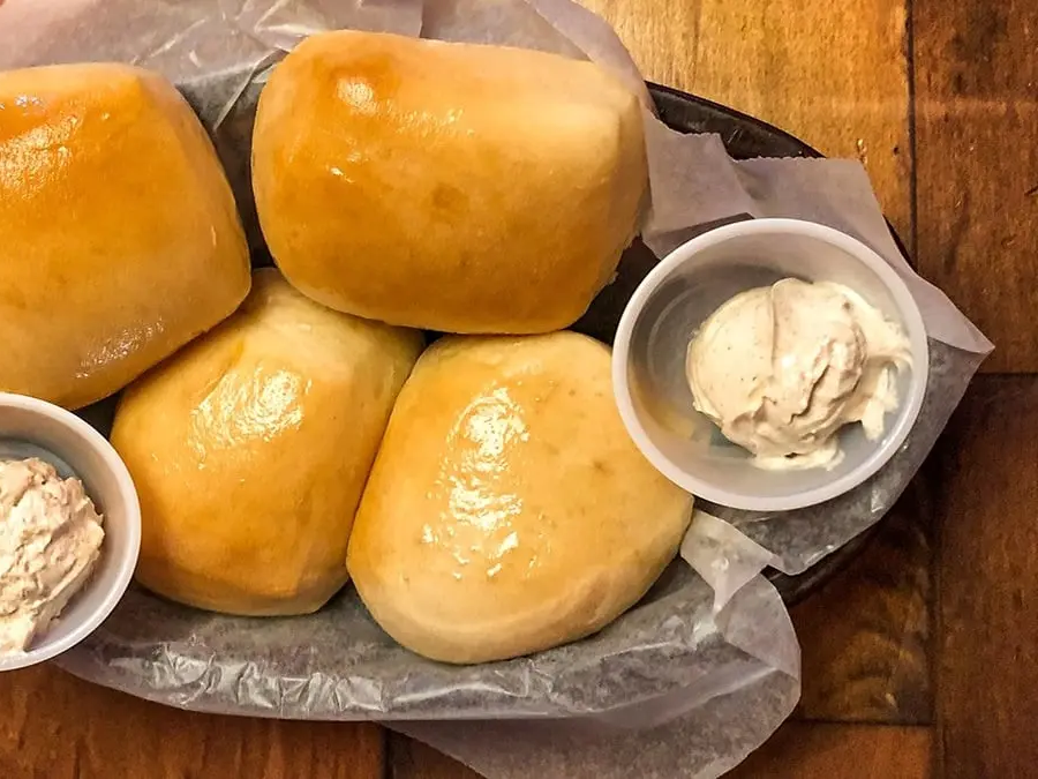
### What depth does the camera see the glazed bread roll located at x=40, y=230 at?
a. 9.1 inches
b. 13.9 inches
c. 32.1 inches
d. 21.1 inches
b

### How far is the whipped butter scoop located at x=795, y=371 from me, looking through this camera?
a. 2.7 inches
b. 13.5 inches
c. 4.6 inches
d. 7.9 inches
b

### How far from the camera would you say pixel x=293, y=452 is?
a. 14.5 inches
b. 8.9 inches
a

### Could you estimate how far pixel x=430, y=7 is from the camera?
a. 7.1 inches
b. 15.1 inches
b

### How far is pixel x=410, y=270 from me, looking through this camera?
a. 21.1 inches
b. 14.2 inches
b

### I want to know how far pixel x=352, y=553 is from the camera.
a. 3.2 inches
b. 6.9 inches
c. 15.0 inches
c

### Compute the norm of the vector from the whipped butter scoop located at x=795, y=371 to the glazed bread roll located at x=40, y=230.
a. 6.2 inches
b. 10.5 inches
a

